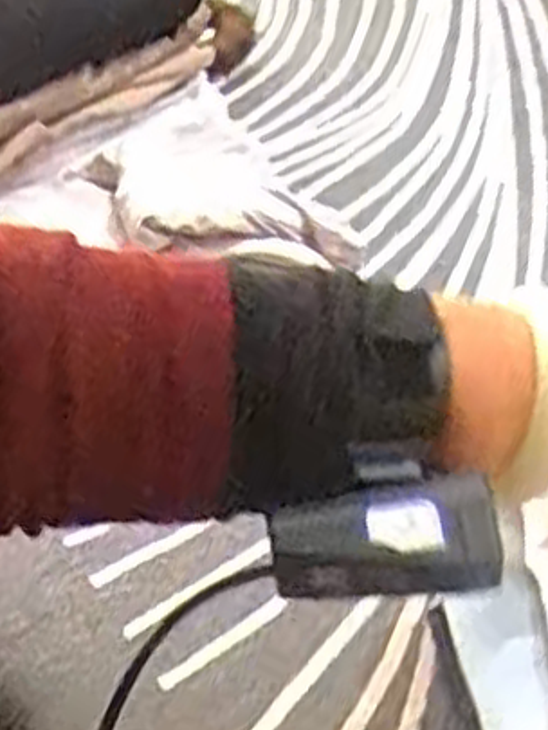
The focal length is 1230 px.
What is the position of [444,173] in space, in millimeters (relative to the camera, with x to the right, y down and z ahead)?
(151, -168, 1132)

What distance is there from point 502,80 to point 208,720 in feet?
2.21

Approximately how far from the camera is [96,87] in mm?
800

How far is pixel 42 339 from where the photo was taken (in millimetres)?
360

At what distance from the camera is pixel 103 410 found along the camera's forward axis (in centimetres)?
36.8

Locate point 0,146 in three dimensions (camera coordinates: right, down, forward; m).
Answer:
(-0.167, -0.132, 0.767)

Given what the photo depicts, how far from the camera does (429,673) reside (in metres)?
0.50

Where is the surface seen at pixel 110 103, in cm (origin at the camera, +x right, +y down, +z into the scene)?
(-10.3, -16.3, 79.8)

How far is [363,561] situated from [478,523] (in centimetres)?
3.8

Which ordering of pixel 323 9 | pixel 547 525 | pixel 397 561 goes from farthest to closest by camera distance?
pixel 323 9 → pixel 547 525 → pixel 397 561

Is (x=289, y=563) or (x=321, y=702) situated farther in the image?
(x=321, y=702)

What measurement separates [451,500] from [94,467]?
111 millimetres

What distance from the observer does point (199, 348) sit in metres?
0.37

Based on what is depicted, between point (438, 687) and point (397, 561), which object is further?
point (438, 687)

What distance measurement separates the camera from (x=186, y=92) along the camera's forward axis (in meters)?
0.85

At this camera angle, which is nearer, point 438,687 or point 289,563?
point 289,563

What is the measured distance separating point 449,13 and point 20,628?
728 mm

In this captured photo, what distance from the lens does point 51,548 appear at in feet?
1.91

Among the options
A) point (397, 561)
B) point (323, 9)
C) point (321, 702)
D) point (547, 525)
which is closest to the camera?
point (397, 561)

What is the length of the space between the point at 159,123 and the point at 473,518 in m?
0.49

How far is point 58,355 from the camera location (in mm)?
362

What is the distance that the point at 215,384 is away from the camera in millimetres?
373

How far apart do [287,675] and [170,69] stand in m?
0.48
